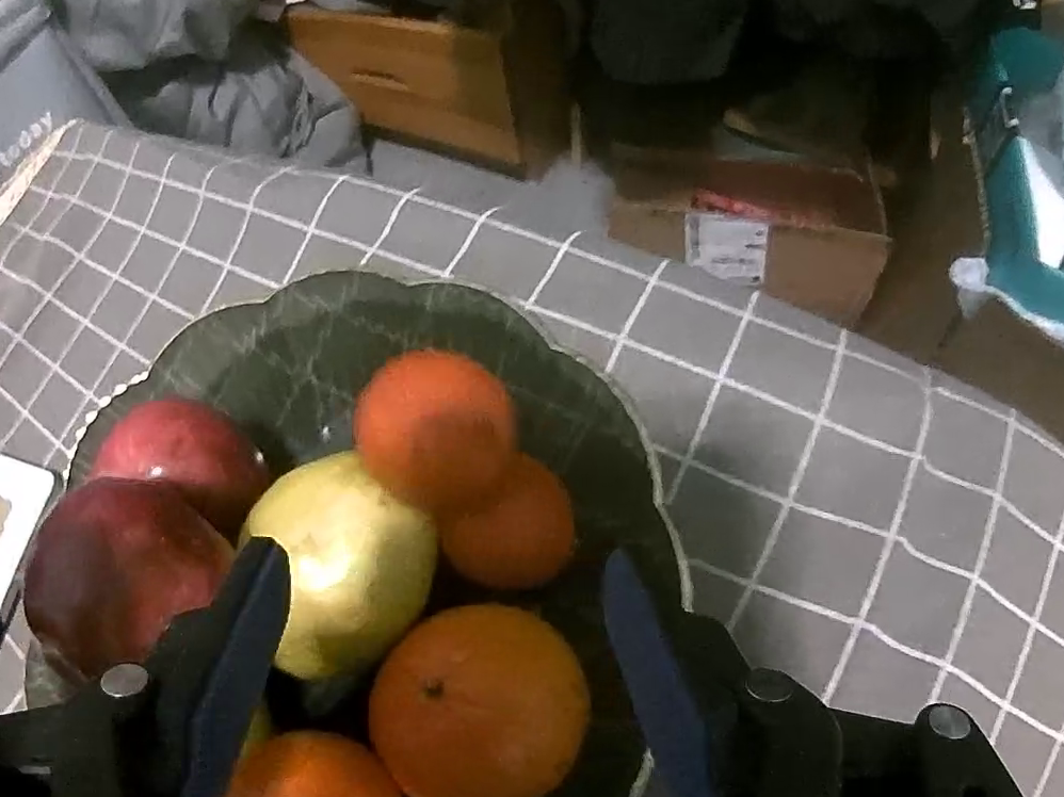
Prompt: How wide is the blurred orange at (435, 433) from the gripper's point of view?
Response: That'd be about 4.8 centimetres.

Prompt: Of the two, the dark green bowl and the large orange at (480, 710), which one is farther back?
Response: I'd go with the dark green bowl.

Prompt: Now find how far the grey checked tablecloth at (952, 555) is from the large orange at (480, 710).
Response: It's about 16.7 centimetres.

